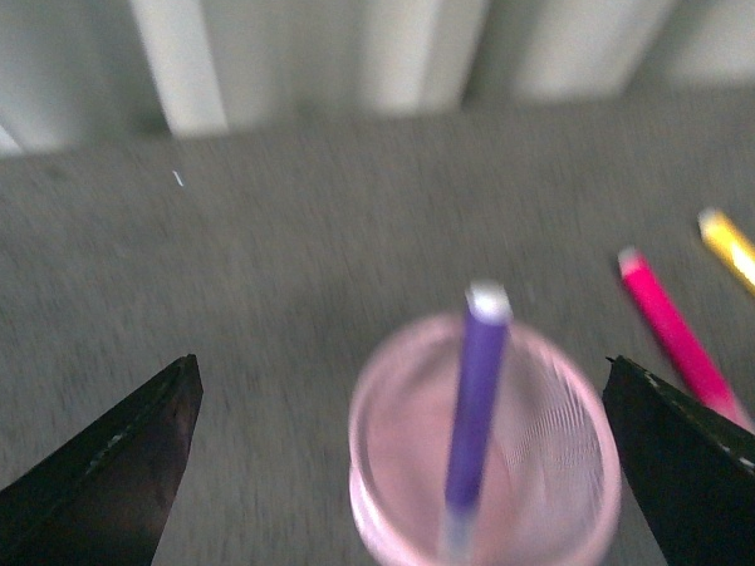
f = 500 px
the pink cup in-plane end effector correction ... 63 mm right, 79 mm down
the pink cup camera distance ... 164 mm
fingertip plane to the pink pen near [692, 362] ... 156 mm
the purple pen near [488, 315] distance (gripper tips) ... 63 mm
hand lateral shift for the pink pen near [692, 362] ... 198 mm right
